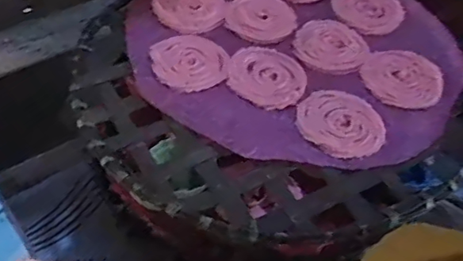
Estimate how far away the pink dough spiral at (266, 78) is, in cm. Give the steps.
Edges: (226, 80), (307, 80)
Physical size ≈ 7.8 cm
Size in pixels = 307 - 226 = 81 px
Focal length ≈ 550 px
Depth = focal length · physical size / size in pixels = 550 · 7.8 / 81 = 53.0 cm
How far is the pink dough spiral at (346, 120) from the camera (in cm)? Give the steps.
Edges: (295, 124), (384, 124)
Physical size ≈ 8.1 cm
Size in pixels = 384 - 295 = 89 px
Depth = focal length · physical size / size in pixels = 550 · 8.1 / 89 = 50.1 cm
